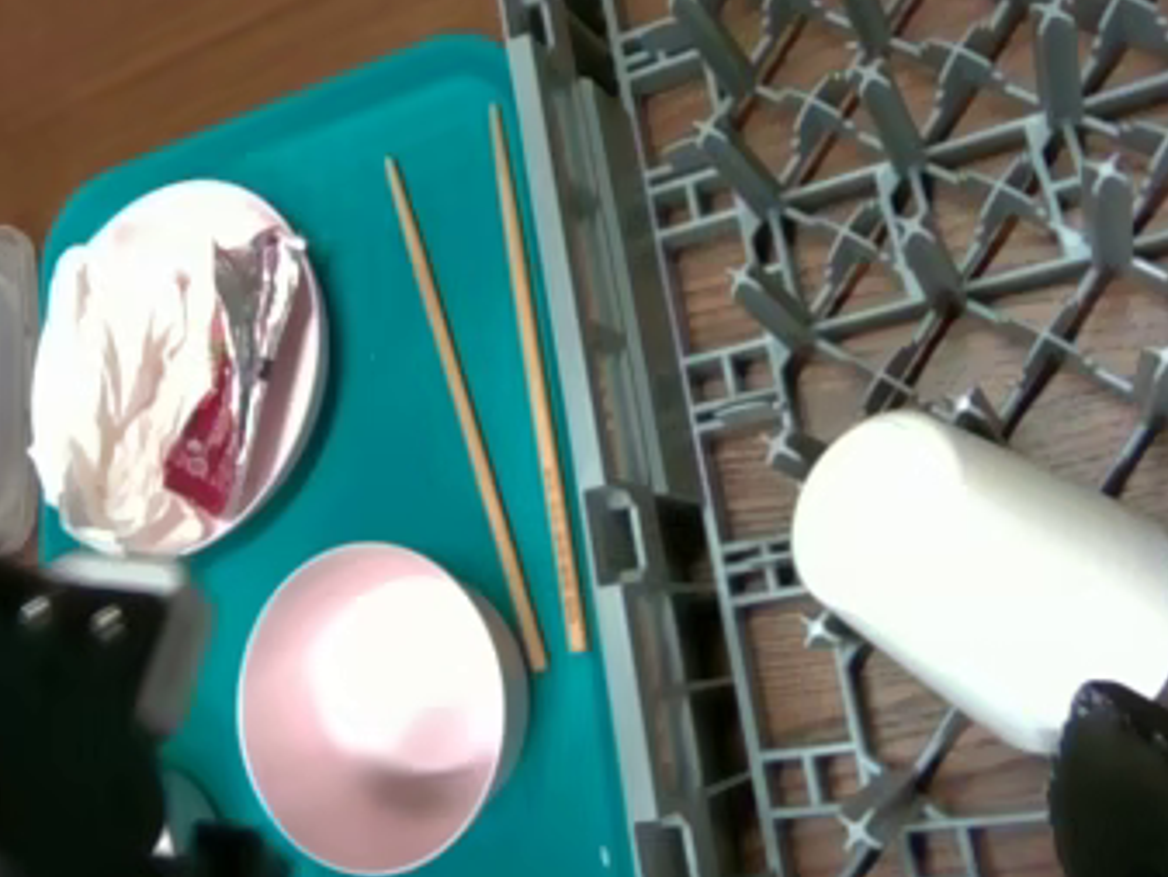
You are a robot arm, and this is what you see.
I'm wondering whether the white cup at (996, 573) is less wide than 0.05 m.
A. Yes
B. No
Answer: B. No
Find the distance between the white cup at (996, 573) and the camera.
A. 1.033 m
B. 0.536 m
C. 0.279 m
Answer: C. 0.279 m
